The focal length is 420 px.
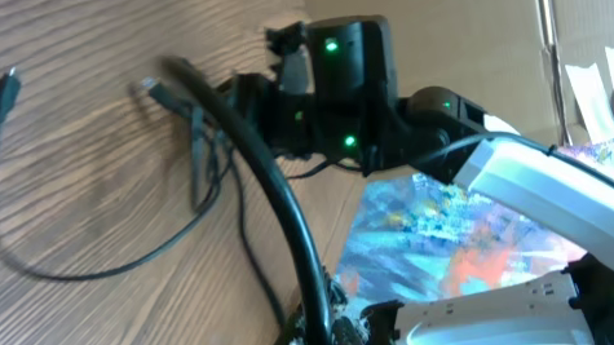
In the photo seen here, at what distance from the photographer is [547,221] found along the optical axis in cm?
35.6

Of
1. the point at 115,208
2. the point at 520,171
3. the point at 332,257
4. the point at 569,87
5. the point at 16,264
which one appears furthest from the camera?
the point at 569,87

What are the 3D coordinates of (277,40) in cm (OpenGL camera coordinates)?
(-3.0, 13.6, -43.9)

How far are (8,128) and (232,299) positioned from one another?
0.280m

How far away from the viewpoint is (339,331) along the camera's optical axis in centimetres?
8.0

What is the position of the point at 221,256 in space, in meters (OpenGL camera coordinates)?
(-0.097, -0.096, -0.483)

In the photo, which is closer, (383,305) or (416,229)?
(383,305)

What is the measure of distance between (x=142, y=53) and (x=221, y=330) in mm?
304

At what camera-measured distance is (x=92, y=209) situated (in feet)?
1.157

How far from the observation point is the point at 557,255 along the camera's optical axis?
3.249ft

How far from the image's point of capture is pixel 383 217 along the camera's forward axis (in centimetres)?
110.6

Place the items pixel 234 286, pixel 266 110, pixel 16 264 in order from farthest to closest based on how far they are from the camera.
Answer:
pixel 234 286
pixel 266 110
pixel 16 264

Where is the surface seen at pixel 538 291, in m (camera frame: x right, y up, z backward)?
(0.238, -0.122, -0.415)

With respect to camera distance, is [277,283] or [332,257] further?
[332,257]

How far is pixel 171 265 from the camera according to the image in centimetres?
41.6

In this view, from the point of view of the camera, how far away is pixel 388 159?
357 millimetres

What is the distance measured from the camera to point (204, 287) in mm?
450

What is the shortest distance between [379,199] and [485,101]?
357 mm

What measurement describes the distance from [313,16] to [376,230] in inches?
22.25

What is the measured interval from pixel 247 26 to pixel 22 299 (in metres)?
0.479

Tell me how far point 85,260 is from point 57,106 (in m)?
0.125

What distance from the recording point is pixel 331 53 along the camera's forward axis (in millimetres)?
347

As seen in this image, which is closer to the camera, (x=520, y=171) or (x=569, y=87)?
(x=520, y=171)
